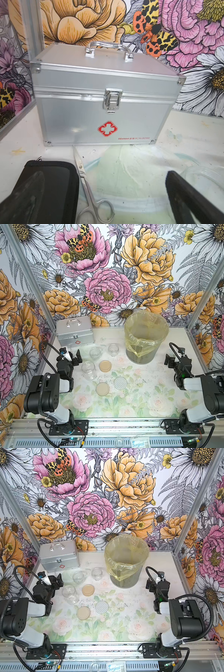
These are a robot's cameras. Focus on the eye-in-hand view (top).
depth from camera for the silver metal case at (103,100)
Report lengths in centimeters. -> It's 20.7 cm away.
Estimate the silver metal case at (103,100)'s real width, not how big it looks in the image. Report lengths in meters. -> That'd be about 0.240 m.
